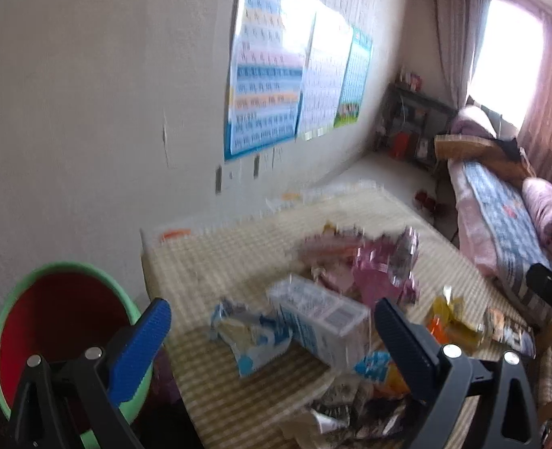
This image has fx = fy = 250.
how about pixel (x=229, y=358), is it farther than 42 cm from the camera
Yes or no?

No.

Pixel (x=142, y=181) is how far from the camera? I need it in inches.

I'd say 19 in.

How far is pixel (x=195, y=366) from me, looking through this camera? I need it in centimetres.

The depth is 21 cm.

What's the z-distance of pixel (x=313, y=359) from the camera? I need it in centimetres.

24 cm.

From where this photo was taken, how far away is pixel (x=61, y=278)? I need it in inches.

Depth: 9 in.

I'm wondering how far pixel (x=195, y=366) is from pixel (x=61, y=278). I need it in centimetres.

Looks like 22 cm.

